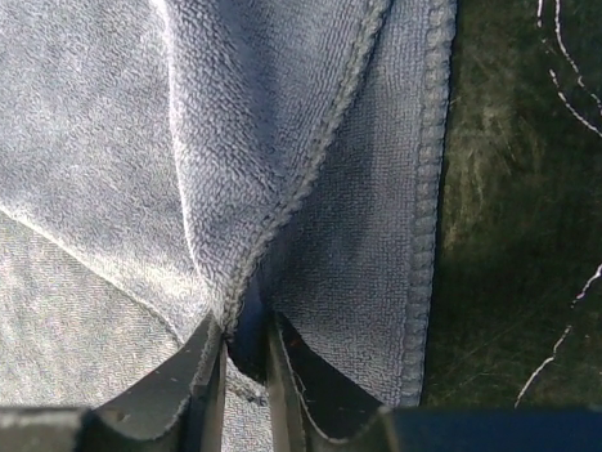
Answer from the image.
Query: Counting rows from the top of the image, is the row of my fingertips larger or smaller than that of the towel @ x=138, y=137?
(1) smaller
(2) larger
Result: (2) larger
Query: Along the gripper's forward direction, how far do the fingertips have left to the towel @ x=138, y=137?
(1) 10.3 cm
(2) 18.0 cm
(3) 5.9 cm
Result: (3) 5.9 cm
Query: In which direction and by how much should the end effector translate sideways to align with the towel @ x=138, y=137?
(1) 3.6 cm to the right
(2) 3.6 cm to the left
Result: (2) 3.6 cm to the left
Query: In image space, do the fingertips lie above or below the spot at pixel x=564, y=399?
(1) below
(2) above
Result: (2) above
